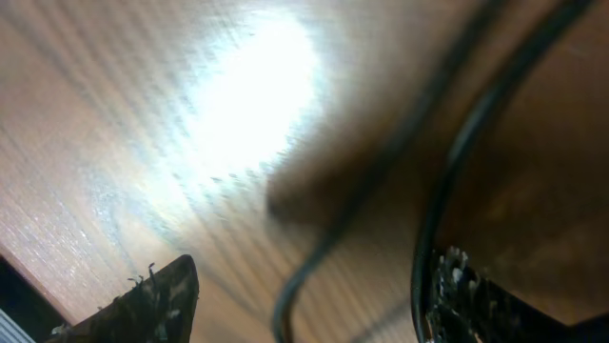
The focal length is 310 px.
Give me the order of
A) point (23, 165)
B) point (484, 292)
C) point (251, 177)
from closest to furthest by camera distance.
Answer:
point (484, 292) → point (251, 177) → point (23, 165)

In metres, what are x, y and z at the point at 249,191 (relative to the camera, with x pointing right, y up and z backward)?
(-0.018, -0.008, -0.109)

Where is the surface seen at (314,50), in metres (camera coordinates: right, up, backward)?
(0.003, 0.031, -0.079)

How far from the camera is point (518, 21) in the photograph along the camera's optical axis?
6.2 cm

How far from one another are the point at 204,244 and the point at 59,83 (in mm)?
85

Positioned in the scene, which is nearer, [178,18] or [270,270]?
[178,18]

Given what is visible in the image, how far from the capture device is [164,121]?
0.355ft

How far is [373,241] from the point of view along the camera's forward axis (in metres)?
0.100

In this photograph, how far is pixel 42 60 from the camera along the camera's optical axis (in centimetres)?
11.6

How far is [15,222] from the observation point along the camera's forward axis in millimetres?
190

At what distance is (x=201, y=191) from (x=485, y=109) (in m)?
0.096

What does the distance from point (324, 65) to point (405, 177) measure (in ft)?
0.124

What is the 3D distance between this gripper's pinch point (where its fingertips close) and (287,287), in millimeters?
35

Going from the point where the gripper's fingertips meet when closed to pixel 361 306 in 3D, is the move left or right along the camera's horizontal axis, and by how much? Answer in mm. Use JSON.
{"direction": "right", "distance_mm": 23}

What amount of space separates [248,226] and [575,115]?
0.100 metres

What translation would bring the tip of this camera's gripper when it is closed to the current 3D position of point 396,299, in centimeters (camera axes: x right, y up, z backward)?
(3.4, -1.1, -1.4)

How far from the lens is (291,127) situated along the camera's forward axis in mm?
92

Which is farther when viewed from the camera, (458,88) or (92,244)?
(92,244)

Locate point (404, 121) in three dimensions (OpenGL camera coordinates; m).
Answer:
(0.027, 0.012, -0.079)

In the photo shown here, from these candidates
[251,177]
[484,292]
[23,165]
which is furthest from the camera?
[23,165]

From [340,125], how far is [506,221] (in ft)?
0.169

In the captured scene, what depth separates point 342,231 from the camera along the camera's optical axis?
0.338 ft

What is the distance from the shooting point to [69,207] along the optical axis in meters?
0.158

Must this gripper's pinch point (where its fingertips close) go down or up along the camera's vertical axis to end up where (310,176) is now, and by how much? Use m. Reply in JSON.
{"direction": "up", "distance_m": 0.033}

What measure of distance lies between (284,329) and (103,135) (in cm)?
11.4

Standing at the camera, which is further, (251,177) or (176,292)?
(251,177)

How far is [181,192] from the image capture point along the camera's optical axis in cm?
12.3
